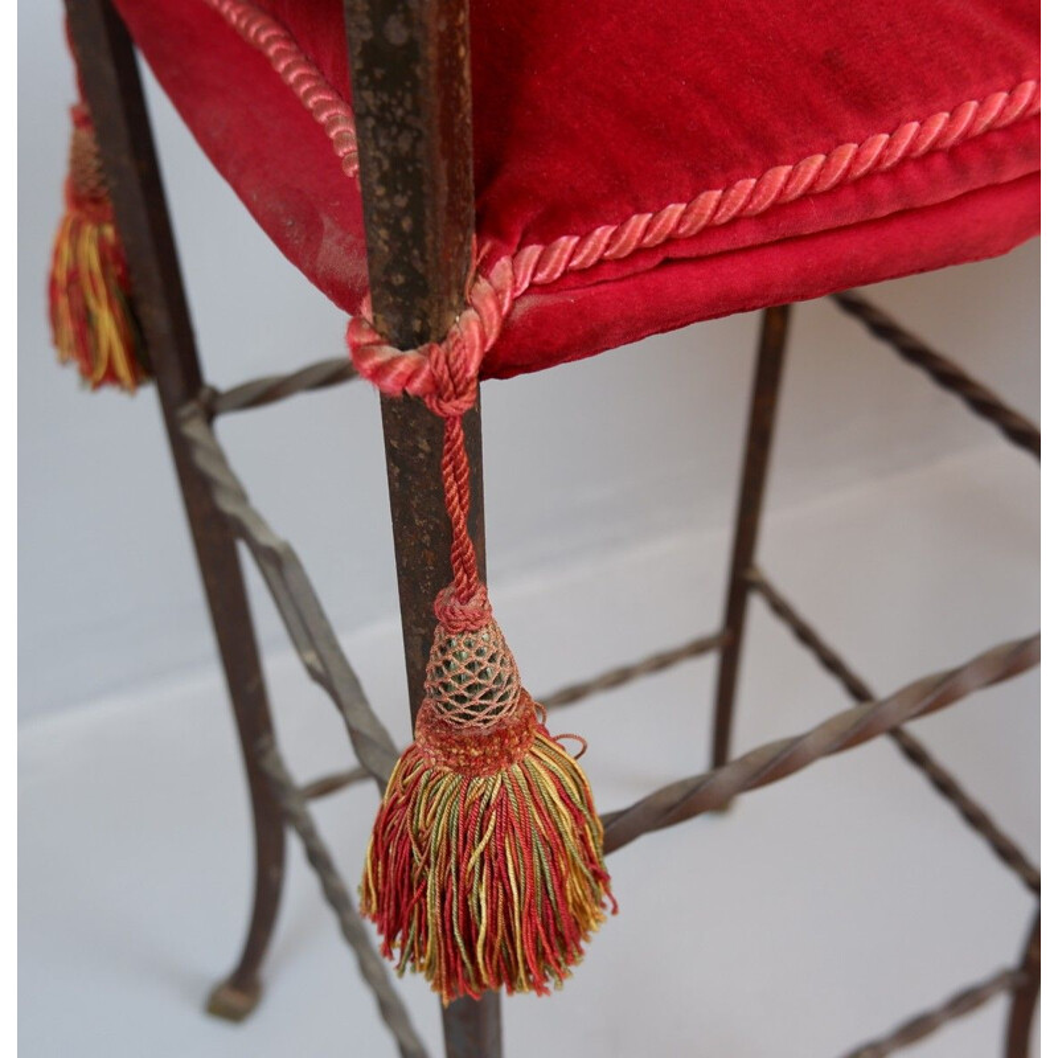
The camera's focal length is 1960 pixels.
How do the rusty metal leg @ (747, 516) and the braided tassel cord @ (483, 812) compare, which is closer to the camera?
braided tassel cord

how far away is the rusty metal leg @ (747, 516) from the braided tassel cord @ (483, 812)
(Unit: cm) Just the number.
46.7

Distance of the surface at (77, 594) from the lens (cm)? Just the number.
104.2

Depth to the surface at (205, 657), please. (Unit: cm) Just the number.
111.4

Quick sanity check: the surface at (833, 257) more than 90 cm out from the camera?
no

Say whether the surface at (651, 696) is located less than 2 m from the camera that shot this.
yes

